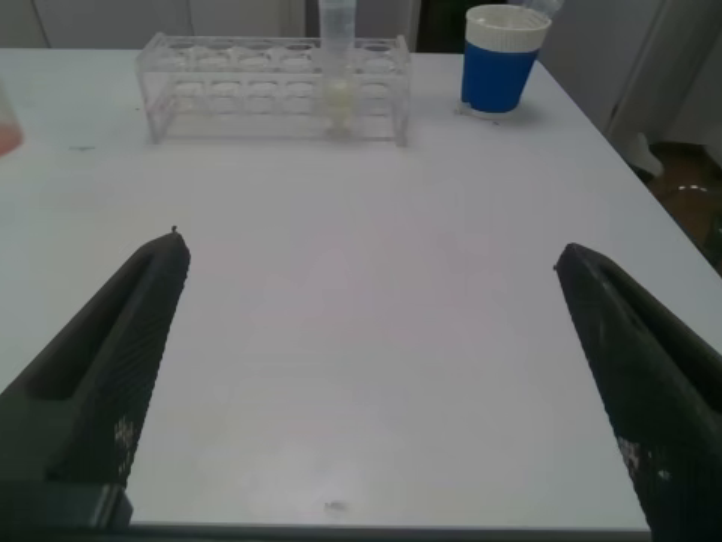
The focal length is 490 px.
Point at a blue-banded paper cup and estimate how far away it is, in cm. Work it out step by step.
Position in the image: (507, 29)
Edge pixels: (465, 59), (533, 64)
Size in the image = sqrt((533 - 465)**2 + (64 - 59)**2) = 68 px
Physical size ~ 6.2 cm
Distance from the camera = focal length * physical size / size in the image = 490 * 6.2 / 68 = 44.7 cm
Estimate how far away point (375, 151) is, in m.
0.445
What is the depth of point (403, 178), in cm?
41.1
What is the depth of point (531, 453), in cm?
23.3
